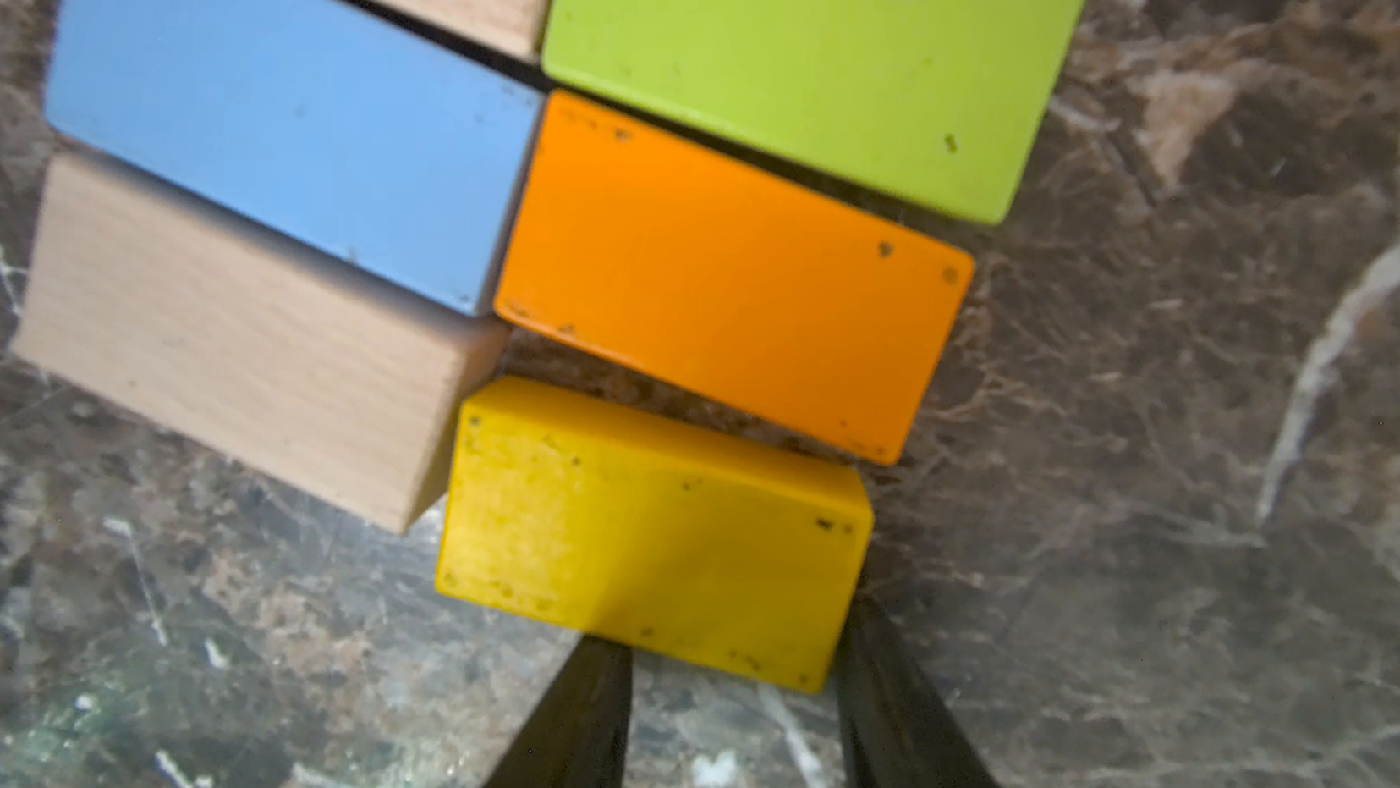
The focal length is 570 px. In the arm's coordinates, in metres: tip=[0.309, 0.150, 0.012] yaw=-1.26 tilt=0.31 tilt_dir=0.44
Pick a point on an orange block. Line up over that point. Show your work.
Orange block: pixel (735, 283)
Going straight down, the gripper lands at: (739, 635)
Offset right in the image ≈ -0.001 m
Offset up in the image ≈ 0.057 m
Image right, in the arm's axes = (cos(yaw), sin(yaw)) = (cos(-1.26), sin(-1.26)) = (0.306, -0.952)
Image up, in the arm's axes = (-sin(yaw), cos(yaw)) = (0.952, 0.306)
Move = offset right × image right + offset up × image up = -0.001 × (0.306, -0.952) + 0.057 × (0.952, 0.306) = (0.054, 0.018) m
New position = tip + move = (0.309, 0.150) + (0.054, 0.018) = (0.363, 0.168) m
Distance to move = √(0.054² + 0.018²) = 0.057 m
Lined up to begin with (within 0.02 m)? 0.057 ≥ 0.02, so no
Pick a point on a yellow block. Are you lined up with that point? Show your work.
Yellow block: pixel (656, 537)
Going straight down, the gripper lands at: (739, 635)
Offset right in the image ≈ -0.011 m
Offset up in the image ≈ 0.024 m
Image right, in the arm's axes = (cos(yaw), sin(yaw)) = (cos(-1.26), sin(-1.26)) = (0.306, -0.952)
Image up, in the arm's axes = (-sin(yaw), cos(yaw)) = (0.952, 0.306)
Move = offset right × image right + offset up × image up = -0.011 × (0.306, -0.952) + 0.024 × (0.952, 0.306) = (0.019, 0.018) m
New position = tip + move = (0.309, 0.150) + (0.019, 0.018) = (0.328, 0.168) m
Distance to move = √(0.019² + 0.018²) = 0.026 m
Lined up (within 0.02 m)? 0.026 ≥ 0.02, so no
